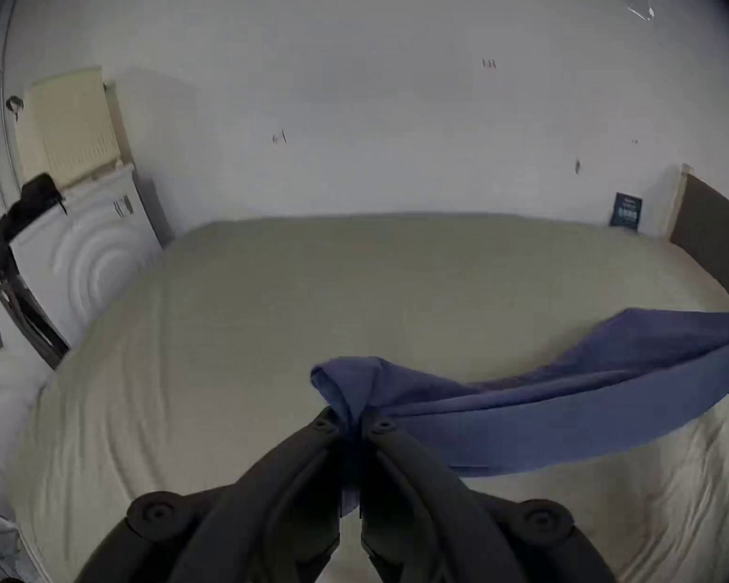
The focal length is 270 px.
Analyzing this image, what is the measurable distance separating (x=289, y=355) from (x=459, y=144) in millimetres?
723

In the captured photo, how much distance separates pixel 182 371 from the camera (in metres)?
0.349

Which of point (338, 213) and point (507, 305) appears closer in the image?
point (507, 305)

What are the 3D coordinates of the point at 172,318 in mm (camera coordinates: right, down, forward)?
(-397, 55, 457)

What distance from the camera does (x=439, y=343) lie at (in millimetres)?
365

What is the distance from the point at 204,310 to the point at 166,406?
0.220 m

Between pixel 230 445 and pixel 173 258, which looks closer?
pixel 230 445

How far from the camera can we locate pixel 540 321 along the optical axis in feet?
1.231

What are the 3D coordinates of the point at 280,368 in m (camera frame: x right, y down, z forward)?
(-0.118, 0.108, 0.351)

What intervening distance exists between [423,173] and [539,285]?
48.2 centimetres

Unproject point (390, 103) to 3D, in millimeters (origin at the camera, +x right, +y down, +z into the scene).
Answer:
(77, -529, 629)

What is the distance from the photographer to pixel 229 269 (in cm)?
58.9

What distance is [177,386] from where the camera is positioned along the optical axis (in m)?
0.326

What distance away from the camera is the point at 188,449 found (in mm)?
247

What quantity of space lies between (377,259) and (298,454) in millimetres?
512

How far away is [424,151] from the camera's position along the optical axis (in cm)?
70.6

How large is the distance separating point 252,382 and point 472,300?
371 mm

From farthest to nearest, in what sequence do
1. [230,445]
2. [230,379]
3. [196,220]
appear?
1. [196,220]
2. [230,379]
3. [230,445]

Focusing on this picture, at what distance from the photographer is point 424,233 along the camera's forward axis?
2.153 ft

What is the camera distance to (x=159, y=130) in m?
0.683

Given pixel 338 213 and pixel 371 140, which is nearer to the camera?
pixel 371 140

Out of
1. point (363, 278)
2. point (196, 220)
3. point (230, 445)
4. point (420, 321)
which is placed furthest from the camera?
point (196, 220)

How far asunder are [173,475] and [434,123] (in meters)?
0.935
